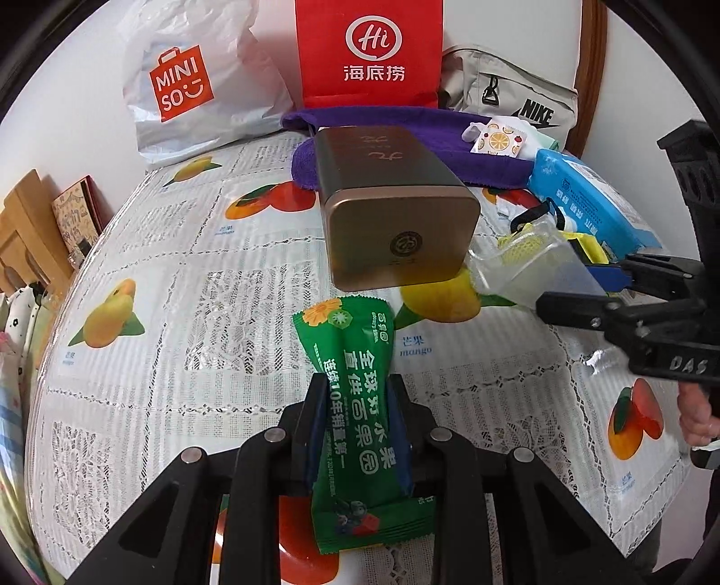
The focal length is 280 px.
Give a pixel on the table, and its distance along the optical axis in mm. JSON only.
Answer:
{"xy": [149, 374], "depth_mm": 126}

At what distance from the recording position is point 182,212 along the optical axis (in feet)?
0.738

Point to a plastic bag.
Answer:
(198, 77)

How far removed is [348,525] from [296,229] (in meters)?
0.188

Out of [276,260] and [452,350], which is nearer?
[452,350]

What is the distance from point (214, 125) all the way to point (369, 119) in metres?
0.223

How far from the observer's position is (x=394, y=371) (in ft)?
0.432

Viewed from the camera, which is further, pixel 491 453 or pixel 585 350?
pixel 585 350

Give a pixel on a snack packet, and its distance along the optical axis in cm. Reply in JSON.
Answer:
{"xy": [356, 396], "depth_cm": 11.5}

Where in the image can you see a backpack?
[518, 95]

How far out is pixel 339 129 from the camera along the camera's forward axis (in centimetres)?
17.8

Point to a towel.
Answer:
(434,145)

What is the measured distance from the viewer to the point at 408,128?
34.3cm

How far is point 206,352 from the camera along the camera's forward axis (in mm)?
136

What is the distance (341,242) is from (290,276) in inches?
2.03

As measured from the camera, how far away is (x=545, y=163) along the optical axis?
210 mm

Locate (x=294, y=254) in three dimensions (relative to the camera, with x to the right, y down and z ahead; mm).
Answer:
(-41, -40, 182)

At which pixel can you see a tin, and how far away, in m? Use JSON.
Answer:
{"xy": [392, 212], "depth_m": 0.123}

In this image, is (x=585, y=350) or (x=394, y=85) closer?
(x=585, y=350)

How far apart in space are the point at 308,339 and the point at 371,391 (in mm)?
41

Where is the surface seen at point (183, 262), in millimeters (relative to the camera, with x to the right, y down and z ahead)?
(-131, -38, 179)

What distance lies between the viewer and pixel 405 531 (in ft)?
0.275

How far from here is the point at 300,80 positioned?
325 mm
